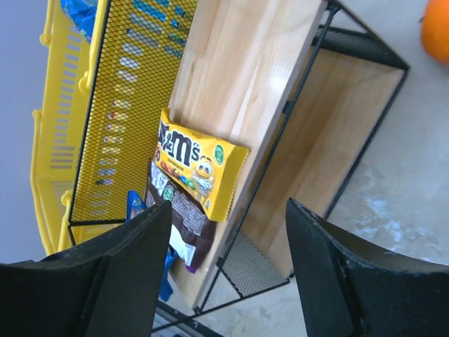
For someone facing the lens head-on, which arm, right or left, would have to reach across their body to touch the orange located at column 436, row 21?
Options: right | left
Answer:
right
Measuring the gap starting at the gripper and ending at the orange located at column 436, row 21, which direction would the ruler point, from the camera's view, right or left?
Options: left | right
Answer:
right
